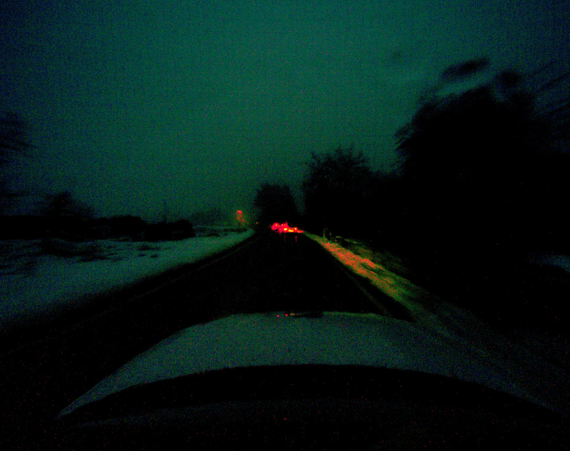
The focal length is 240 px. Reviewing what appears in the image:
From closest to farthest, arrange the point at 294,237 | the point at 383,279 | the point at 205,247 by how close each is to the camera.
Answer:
the point at 383,279 → the point at 205,247 → the point at 294,237

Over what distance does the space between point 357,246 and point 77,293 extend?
873cm

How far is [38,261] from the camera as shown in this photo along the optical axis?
9120mm

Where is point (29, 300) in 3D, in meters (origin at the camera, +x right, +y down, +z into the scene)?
(-4.85, 1.42, 4.95)

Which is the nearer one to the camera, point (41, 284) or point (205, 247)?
point (41, 284)

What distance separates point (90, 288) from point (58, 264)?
457cm

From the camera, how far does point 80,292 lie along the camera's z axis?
5527 mm

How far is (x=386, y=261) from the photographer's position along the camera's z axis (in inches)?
264

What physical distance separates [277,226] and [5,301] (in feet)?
126

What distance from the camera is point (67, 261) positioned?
9.72 meters

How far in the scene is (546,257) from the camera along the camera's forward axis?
7281mm

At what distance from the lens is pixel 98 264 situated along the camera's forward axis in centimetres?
917

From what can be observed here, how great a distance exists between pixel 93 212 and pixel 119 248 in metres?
2.77

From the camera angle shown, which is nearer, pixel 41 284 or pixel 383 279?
pixel 383 279

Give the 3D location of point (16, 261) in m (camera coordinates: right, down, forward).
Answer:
(-9.72, 1.27, 9.42)

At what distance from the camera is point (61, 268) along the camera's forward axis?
8395 mm

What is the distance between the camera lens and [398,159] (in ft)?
18.6

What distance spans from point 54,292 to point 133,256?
5.86m

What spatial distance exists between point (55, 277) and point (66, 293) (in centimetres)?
246

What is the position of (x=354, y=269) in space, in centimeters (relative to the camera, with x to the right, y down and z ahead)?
(217, 132, 717)

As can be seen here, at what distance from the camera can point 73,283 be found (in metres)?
6.38

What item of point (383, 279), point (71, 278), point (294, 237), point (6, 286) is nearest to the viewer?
point (383, 279)

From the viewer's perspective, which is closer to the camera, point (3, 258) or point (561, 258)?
point (561, 258)
